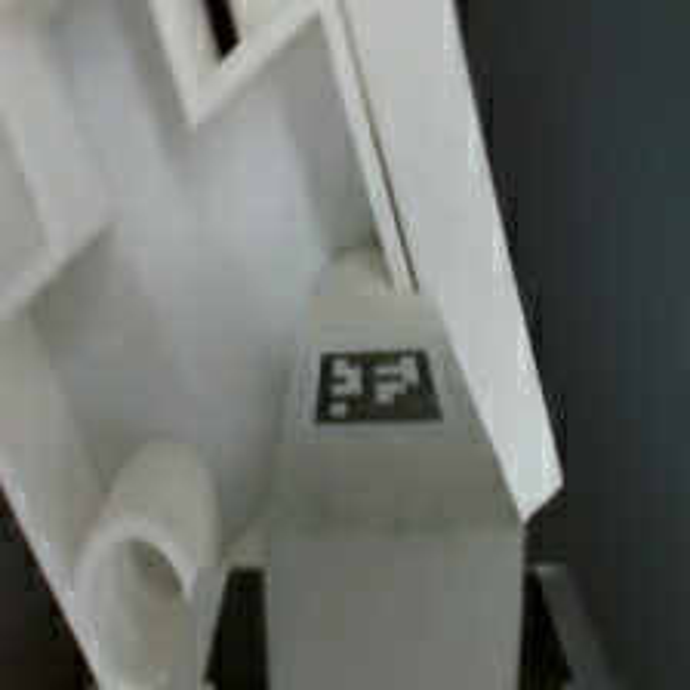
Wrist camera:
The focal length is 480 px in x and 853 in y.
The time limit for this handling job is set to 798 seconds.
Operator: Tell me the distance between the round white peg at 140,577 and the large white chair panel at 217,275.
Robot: approximately 5.9 cm
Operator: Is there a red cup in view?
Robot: No, there is no red cup in view.
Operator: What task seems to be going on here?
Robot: A gripper seems to be handling or lining up with a large white molded part.
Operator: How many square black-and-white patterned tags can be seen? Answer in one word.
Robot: One
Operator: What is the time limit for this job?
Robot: The time limit is 798 seconds.
